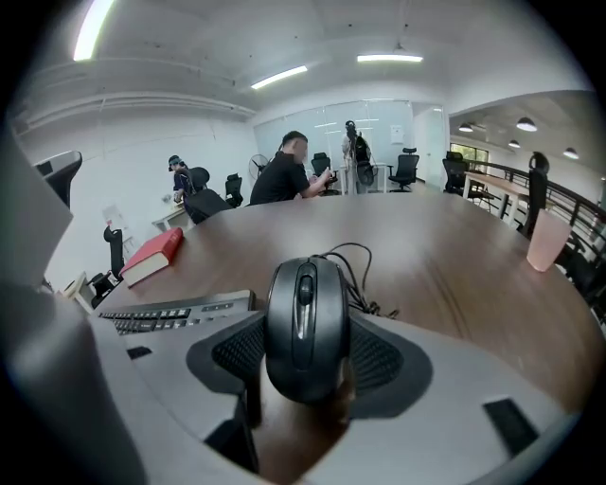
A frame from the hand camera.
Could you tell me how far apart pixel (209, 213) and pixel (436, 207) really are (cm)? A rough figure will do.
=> 106 centimeters
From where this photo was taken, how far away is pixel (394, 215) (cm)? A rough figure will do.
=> Around 33 centimeters.
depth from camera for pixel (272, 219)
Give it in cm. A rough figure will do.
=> 44 centimeters, roughly.
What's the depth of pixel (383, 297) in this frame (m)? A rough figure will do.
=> Depth: 0.15 meters.
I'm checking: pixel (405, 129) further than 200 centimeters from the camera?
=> yep
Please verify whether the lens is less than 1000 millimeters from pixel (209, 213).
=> yep
